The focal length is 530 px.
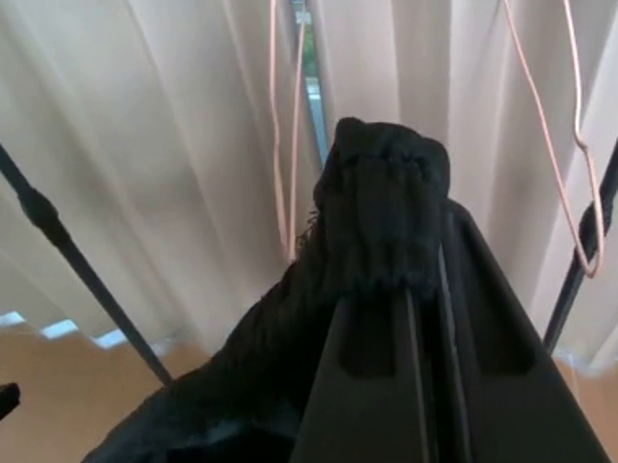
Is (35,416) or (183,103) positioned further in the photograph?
(35,416)

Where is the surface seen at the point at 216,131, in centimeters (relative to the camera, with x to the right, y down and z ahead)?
(-14.3, -15.9, 86.8)

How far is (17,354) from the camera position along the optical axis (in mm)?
1646

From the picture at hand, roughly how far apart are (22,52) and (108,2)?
170 millimetres

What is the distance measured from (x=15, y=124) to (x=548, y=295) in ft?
3.46

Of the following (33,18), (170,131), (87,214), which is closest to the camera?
(33,18)

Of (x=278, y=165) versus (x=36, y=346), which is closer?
(x=278, y=165)

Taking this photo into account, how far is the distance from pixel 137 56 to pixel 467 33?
1.551 feet

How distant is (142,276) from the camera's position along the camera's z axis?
4.401ft

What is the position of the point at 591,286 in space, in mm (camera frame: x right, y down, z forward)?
(610, 118, 1082)

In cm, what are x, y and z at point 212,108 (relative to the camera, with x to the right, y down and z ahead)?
(-14.3, -18.8, 83.7)

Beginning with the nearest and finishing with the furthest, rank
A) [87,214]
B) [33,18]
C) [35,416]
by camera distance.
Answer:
[33,18]
[87,214]
[35,416]

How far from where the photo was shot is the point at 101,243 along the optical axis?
4.052ft

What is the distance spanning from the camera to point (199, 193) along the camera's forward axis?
3.405 feet

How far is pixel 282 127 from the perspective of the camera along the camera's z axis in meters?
0.83

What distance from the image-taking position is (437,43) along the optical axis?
2.175 ft

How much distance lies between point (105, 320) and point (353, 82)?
1080mm

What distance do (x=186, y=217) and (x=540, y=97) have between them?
27.16 inches

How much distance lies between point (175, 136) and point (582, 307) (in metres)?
0.93

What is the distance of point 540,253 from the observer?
946 mm

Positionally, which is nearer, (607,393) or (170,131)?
(170,131)

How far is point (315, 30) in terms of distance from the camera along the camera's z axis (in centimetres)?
66.4

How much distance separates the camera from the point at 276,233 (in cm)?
109.6
